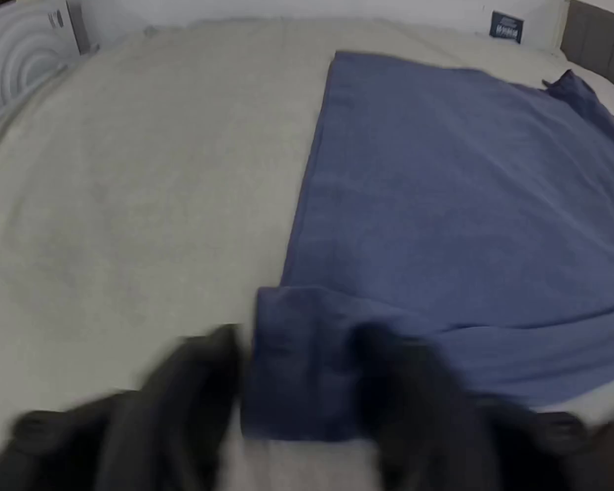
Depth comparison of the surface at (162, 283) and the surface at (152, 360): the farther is the surface at (162, 283).
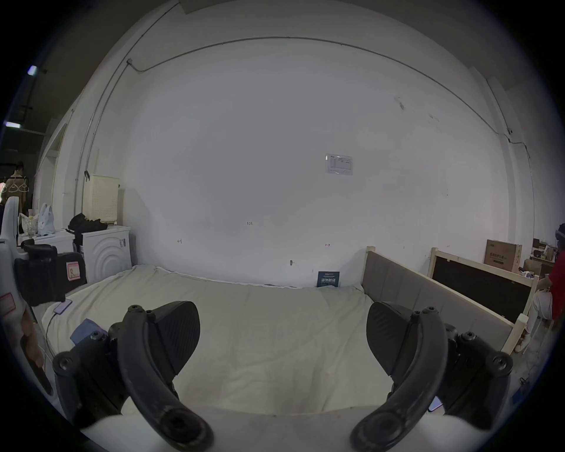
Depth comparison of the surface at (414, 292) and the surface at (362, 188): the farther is the surface at (362, 188).
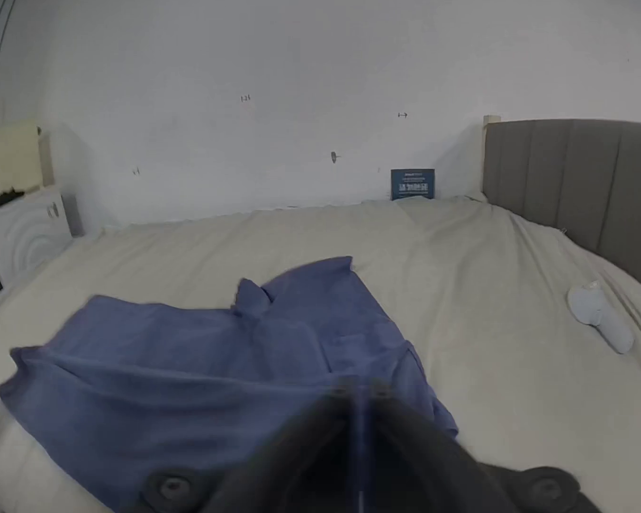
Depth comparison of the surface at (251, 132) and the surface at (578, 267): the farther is the surface at (251, 132).
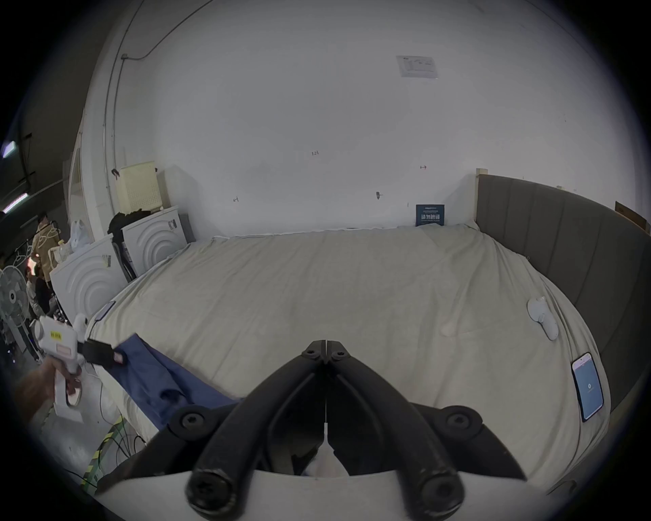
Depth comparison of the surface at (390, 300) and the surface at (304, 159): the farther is the surface at (304, 159).
